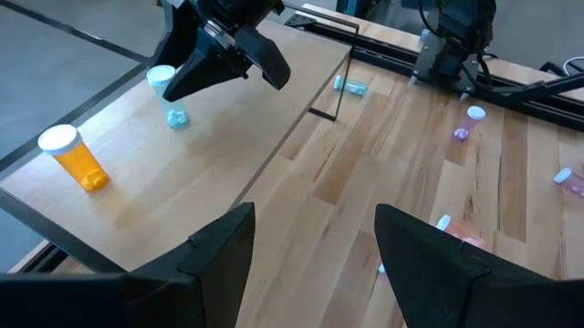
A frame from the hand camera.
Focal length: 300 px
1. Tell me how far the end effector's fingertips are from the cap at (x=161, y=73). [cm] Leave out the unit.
24.1
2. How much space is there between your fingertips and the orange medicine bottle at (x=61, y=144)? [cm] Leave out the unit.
22.5
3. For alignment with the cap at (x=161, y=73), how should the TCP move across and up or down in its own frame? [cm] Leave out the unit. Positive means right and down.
-13.6, -4.3
